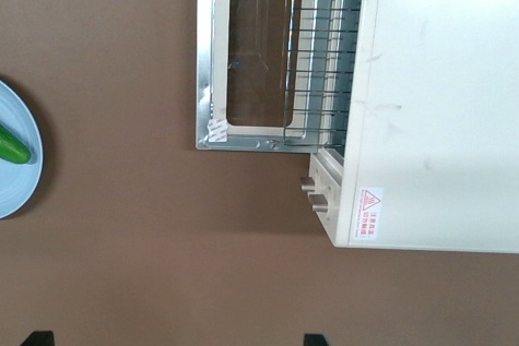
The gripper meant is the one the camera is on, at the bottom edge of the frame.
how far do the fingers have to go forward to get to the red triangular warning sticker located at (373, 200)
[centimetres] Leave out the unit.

25.5

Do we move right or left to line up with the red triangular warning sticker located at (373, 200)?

right

